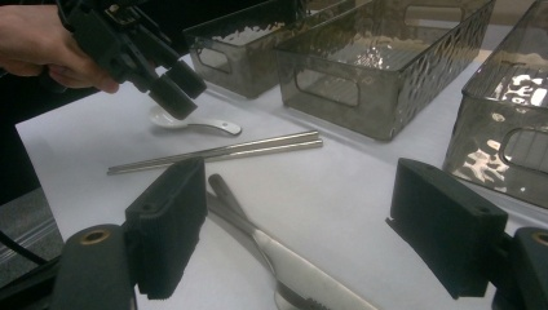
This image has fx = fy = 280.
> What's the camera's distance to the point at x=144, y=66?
about 240 mm
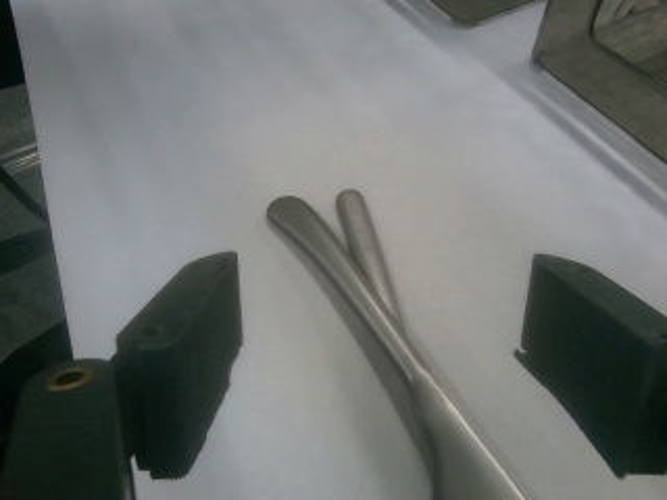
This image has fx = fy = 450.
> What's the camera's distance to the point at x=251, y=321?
about 187 mm
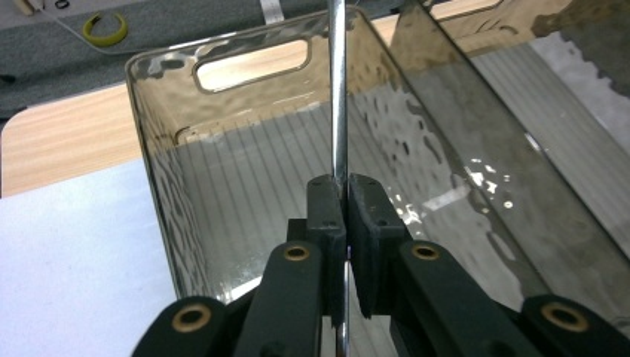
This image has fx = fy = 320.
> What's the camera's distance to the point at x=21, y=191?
about 234 mm
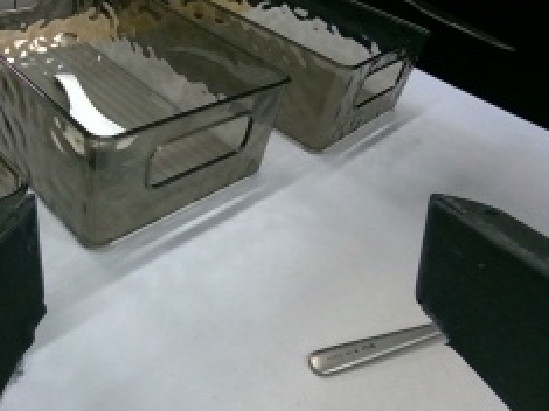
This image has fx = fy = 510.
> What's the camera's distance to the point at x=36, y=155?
about 272 mm
